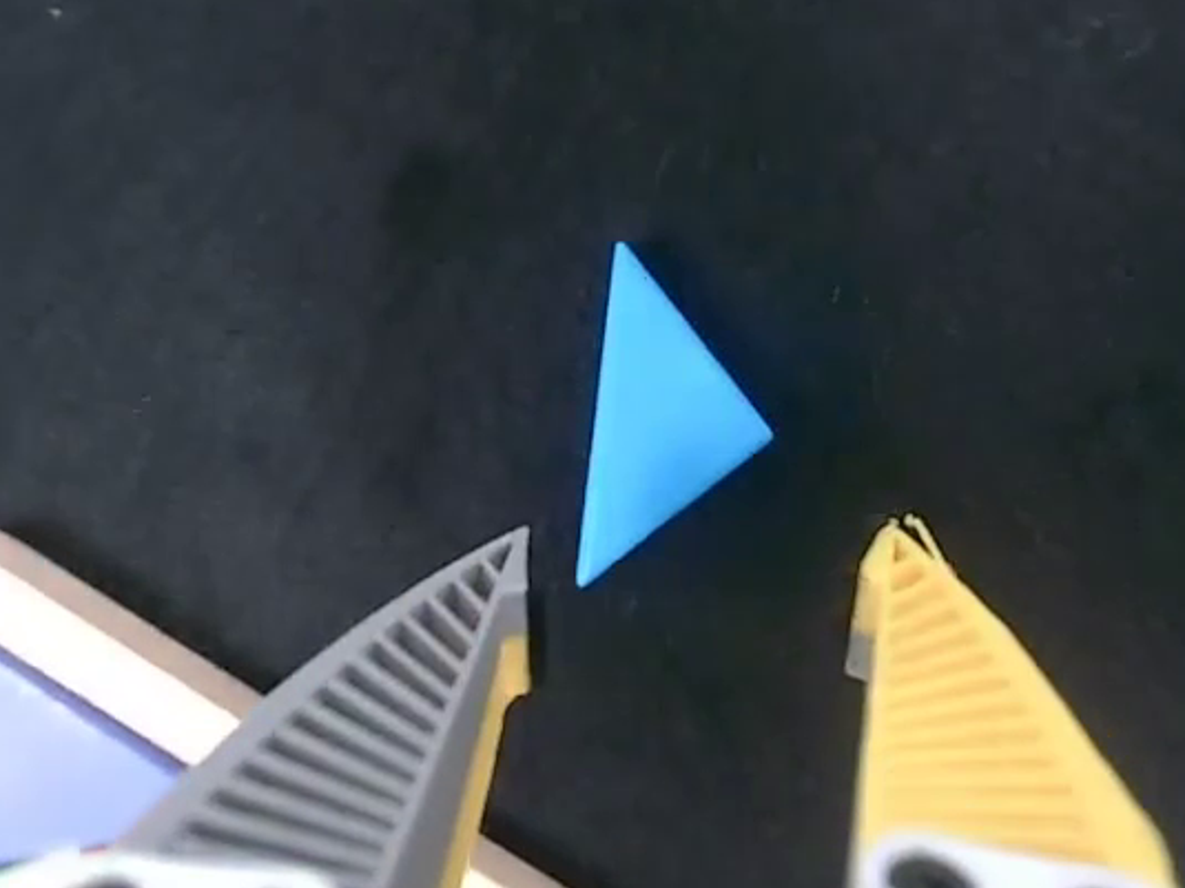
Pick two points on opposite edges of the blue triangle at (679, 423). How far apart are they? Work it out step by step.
Physical span: about 2.3 cm
Edges: (593, 414), (772, 433)
Span in the image = sqrt((772 - 593)^2 + (433 - 414)^2) = 180 px
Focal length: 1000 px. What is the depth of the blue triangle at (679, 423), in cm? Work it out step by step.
Depth = focal length * physical span / span in the image = 1000 * 2.3 / 180 = 12.8 cm
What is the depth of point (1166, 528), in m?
0.135
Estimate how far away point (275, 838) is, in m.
0.080
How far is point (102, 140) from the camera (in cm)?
13.6
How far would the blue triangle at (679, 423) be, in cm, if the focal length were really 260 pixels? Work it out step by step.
Depth = focal length * physical span / span in the image = 260 * 2.3 / 180 = 3.3 cm
